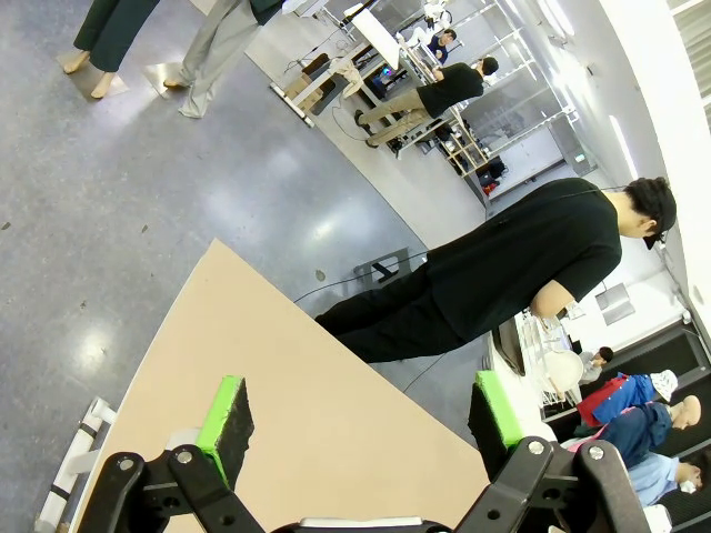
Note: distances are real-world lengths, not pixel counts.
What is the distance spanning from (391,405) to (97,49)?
5.976ft

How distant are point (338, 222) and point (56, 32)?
2.146 m

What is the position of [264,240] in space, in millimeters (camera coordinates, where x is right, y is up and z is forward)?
(-462, 166, 2040)

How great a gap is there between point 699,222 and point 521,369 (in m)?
3.211

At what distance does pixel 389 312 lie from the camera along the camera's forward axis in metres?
1.343

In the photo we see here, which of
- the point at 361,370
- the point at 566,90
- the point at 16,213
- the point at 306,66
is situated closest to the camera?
the point at 361,370

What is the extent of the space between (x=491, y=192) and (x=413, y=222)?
269.4 centimetres

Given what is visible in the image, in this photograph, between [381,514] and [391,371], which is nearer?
[381,514]

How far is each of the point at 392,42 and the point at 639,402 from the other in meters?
3.335

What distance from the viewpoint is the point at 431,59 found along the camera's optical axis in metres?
4.027

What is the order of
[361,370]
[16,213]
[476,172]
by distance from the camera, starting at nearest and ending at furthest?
1. [361,370]
2. [16,213]
3. [476,172]

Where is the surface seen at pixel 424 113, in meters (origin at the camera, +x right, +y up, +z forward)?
(0.671, 1.515, 3.605)

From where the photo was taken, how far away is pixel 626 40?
8.817ft

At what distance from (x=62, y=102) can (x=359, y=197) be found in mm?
2263

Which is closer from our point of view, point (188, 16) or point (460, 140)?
point (188, 16)

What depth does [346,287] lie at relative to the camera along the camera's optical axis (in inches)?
96.99

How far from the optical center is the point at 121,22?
4.129ft

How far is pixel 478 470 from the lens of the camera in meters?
0.978

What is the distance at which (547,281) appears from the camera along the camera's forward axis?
99.3 centimetres

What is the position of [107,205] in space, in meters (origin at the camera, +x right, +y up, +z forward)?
(-0.971, 0.261, 1.363)

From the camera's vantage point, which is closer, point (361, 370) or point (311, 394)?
point (311, 394)

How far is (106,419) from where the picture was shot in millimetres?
1030

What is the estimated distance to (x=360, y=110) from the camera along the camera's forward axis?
13.473 ft
